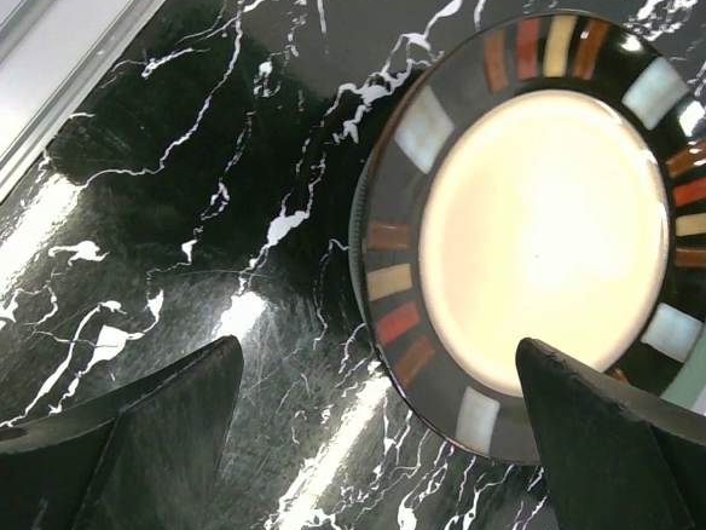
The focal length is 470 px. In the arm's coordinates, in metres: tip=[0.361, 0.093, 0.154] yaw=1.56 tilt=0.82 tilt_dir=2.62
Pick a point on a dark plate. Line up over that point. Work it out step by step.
Dark plate: pixel (501, 64)
Going straight down, the gripper lands at: (268, 280)
Error right in the picture ≈ 0.082 m
Error up in the picture ≈ 0.107 m
Picture right, in the arm's axes = (cos(yaw), sin(yaw)) = (cos(1.56), sin(1.56)) = (0.011, 1.000)
Picture up, in the arm's axes = (-sin(yaw), cos(yaw)) = (-1.000, 0.011)
Move = error right * picture right + error up * picture up = 0.082 * (0.011, 1.000) + 0.107 * (-1.000, 0.011) = (-0.106, 0.083) m
Goal = tip + move = (0.361, 0.093) + (-0.106, 0.083) = (0.255, 0.176) m
Distance to move = sqrt((-0.106)^2 + 0.083^2) = 0.135 m
Lined up before the move (within 0.02 m)? 0.135 >= 0.02, so no
